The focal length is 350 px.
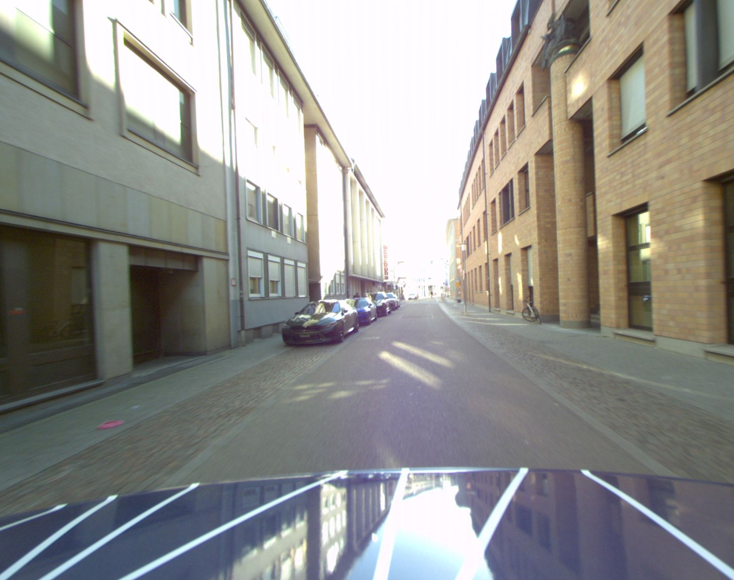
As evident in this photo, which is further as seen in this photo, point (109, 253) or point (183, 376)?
point (183, 376)

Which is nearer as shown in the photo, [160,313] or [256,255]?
[160,313]

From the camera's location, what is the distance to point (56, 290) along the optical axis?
21.7 ft

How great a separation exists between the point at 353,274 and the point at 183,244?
62.9 ft

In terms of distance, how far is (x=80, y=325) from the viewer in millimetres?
6873

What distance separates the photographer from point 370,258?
3871 centimetres

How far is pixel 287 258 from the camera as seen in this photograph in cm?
1567

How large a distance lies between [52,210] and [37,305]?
5.15ft

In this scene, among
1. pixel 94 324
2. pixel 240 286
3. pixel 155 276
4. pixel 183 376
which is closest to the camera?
pixel 94 324

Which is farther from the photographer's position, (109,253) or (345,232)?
(345,232)

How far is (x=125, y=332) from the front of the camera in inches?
290

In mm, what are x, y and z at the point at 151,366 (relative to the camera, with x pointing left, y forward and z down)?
(5554, 9555, 1949)

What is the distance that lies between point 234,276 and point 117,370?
4.62m

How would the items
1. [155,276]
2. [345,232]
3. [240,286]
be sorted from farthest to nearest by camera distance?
[345,232]
[240,286]
[155,276]

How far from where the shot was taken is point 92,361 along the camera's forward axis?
22.3 ft

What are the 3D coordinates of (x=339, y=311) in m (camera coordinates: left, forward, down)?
(1.18, 13.85, 0.86)

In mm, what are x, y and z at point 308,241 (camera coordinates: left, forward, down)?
(3536, 20840, -2833)

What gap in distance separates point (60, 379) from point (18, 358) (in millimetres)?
719

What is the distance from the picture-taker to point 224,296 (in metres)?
10.7

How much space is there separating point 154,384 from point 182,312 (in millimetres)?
2778

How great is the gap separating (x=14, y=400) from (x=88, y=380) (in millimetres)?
1099

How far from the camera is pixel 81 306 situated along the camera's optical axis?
671 cm

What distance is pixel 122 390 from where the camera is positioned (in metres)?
7.18
